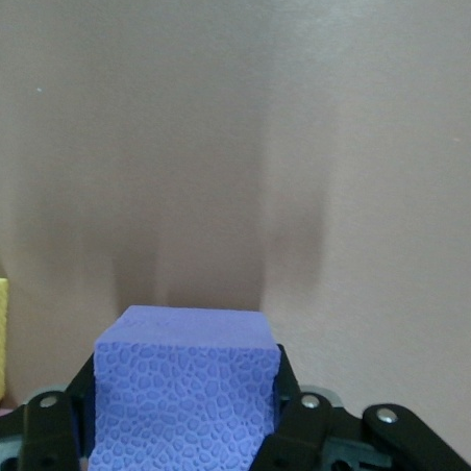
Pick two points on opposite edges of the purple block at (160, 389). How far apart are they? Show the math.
Physical size ≈ 5.7 cm
Edge pixels: (96, 387), (272, 394)
Apparent size = √((272 − 96)² + (394 − 387)²) = 176 px
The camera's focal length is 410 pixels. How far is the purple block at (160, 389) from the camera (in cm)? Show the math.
Distance = focal length × physical size ÷ apparent size = 410 × 5.7 ÷ 176 = 13.3 cm
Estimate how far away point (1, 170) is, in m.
0.194
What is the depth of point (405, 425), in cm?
10.2
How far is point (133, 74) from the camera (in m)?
0.188
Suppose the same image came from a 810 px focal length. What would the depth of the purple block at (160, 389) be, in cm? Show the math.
Distance = focal length × physical size ÷ apparent size = 810 × 5.7 ÷ 176 = 26.2 cm
